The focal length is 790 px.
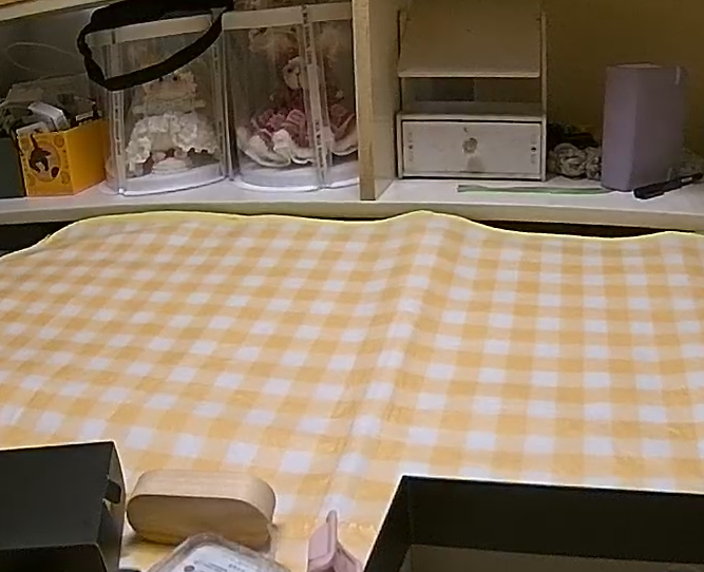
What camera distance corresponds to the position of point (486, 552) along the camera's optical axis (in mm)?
380

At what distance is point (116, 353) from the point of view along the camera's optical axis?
63.0 centimetres

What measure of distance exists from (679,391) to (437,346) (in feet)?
0.621

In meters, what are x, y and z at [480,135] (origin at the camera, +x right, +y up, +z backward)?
(0.144, 0.173, -0.876)

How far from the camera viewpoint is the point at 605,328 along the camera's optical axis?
0.614 metres

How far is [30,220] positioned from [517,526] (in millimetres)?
809

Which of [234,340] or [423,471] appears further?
[234,340]

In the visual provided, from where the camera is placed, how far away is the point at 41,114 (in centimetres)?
98.4

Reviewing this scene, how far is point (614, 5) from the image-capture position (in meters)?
0.902

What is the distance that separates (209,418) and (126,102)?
0.543 m

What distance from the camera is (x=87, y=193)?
3.258 feet

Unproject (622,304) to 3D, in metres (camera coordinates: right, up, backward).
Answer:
(0.229, -0.013, -0.641)

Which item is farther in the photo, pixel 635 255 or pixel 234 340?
pixel 635 255

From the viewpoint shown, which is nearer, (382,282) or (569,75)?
(382,282)

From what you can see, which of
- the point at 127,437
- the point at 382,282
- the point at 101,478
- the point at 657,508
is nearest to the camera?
the point at 657,508

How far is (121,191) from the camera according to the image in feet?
3.170

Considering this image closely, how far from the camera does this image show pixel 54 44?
113.9cm

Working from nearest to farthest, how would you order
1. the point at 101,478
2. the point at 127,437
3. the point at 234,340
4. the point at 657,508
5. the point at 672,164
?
1. the point at 657,508
2. the point at 101,478
3. the point at 127,437
4. the point at 234,340
5. the point at 672,164

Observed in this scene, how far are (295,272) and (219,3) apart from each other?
1.352ft

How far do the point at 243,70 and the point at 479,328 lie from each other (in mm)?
502

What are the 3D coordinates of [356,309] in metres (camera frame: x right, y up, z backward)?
(0.004, -0.020, -0.665)

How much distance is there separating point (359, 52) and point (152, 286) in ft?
1.020

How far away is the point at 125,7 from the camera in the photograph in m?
0.917
